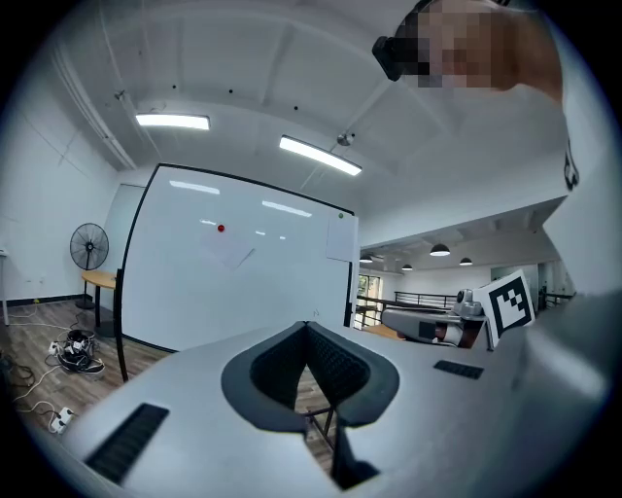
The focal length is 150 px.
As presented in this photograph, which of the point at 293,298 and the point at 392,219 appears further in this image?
the point at 392,219

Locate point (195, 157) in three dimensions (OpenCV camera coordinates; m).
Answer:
(-2.599, -2.085, 2.499)

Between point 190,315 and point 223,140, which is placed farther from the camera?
point 223,140

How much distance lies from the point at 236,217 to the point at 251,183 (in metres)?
0.20

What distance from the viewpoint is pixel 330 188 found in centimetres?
330.8

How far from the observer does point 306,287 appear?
728 millimetres

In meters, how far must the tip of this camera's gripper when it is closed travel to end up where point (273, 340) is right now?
0.05

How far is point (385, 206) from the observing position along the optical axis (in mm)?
3013

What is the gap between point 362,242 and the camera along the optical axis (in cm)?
362.9

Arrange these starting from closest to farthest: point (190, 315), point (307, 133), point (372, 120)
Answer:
point (190, 315), point (372, 120), point (307, 133)

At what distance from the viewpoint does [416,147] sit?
199.1 centimetres

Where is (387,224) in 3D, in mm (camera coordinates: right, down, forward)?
(1658, -530, 2926)

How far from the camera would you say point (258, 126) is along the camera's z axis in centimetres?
203.1

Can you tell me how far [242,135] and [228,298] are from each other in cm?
295.3

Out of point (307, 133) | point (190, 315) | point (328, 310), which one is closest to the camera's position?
point (190, 315)

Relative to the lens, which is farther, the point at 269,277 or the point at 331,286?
the point at 331,286

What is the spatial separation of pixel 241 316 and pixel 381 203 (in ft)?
11.42

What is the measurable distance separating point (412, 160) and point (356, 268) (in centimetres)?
292.9

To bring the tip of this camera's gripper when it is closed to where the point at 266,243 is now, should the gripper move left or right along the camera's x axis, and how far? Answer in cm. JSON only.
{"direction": "left", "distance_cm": 21.6}

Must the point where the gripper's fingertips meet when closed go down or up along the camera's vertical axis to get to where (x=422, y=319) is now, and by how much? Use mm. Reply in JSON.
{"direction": "down", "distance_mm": 24}

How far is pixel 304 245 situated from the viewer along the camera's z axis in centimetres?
75.8

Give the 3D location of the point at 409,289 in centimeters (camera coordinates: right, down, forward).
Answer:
(334.3, 137.2, 429.7)

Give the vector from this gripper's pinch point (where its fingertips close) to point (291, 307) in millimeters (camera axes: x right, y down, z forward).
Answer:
(-102, 235, 571)

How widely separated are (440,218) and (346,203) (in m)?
2.28

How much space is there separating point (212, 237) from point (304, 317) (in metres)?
0.58

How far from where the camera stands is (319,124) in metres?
2.05

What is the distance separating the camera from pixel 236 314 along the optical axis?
57.7cm
